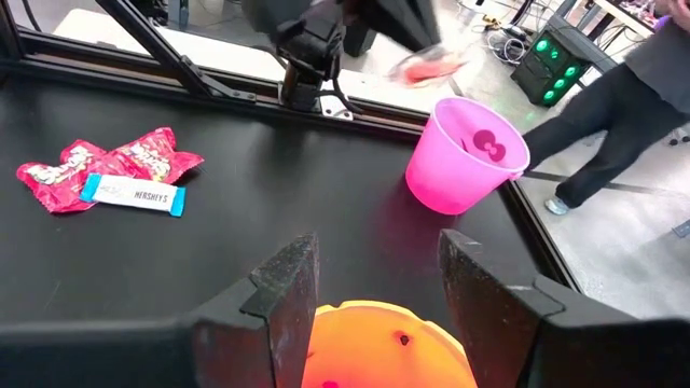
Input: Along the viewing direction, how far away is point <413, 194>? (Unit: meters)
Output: Approx. 0.516 m.
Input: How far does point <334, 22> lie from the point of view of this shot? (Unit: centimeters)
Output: Approx. 42.7 cm.
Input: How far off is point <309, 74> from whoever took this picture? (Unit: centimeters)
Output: Approx. 49.2 cm.
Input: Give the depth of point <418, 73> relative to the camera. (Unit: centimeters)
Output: Approx. 24.5 cm.
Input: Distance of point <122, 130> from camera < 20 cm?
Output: No.
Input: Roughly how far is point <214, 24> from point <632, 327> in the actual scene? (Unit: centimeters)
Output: Approx. 233.9 cm.
